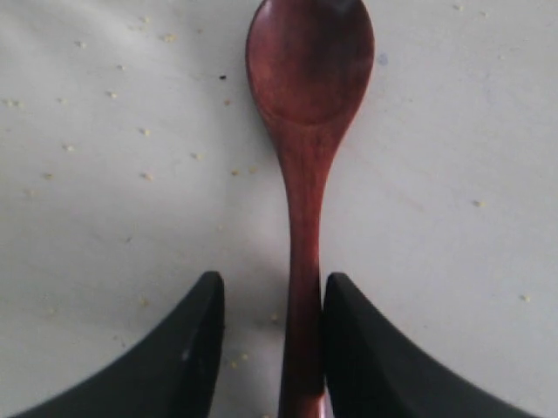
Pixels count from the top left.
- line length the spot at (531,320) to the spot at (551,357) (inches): 0.4
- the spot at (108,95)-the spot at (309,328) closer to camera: spot at (309,328)
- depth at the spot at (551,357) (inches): 4.9
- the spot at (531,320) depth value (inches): 5.0
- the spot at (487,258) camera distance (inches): 5.1
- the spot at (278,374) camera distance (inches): 4.7
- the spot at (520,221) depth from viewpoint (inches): 5.3
